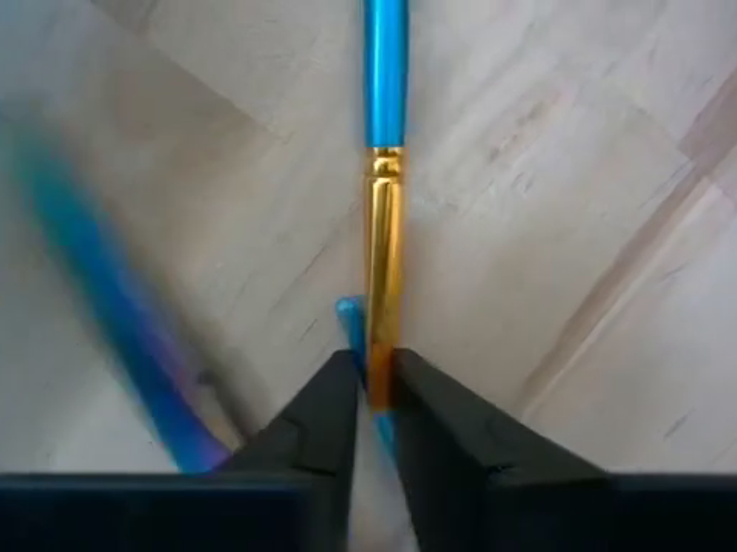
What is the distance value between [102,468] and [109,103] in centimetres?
7.6

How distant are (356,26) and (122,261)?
0.061m

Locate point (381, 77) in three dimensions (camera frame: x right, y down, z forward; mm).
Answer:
(2, -35, 87)

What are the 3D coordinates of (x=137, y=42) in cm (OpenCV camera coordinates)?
(-4.0, -4.0, 8.2)

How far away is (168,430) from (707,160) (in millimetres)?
125

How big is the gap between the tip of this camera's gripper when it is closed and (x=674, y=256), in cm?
6.9

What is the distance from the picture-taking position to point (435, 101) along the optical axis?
0.308 feet

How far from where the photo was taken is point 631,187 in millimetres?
106

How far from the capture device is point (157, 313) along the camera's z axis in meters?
0.095

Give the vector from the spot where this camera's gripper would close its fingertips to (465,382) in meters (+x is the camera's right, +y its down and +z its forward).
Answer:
(0.020, 0.004, 0.002)

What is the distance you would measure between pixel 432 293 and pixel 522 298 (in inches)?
0.79

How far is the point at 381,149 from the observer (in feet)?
0.299

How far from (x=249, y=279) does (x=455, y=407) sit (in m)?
0.046

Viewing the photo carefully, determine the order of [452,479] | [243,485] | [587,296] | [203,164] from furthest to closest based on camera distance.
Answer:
[587,296] > [203,164] > [452,479] > [243,485]

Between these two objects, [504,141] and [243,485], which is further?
[504,141]

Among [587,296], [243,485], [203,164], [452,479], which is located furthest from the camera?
[587,296]

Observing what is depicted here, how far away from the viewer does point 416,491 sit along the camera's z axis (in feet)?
0.278

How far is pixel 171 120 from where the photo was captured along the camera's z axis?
86 millimetres

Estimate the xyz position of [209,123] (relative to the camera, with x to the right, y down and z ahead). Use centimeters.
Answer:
(-2.9, -2.8, 8.8)

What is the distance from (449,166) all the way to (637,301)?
0.054m

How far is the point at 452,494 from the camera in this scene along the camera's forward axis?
0.226 ft

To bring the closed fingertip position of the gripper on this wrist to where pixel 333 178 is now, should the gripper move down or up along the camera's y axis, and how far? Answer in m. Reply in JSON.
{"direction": "up", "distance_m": 0.039}

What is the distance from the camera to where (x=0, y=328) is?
9.1 centimetres

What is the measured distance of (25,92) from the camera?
81 mm

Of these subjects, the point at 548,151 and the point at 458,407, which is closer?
the point at 458,407

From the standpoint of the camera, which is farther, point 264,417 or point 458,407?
point 264,417

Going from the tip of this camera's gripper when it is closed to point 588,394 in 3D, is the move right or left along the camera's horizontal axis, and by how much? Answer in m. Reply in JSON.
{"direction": "right", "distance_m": 0.050}
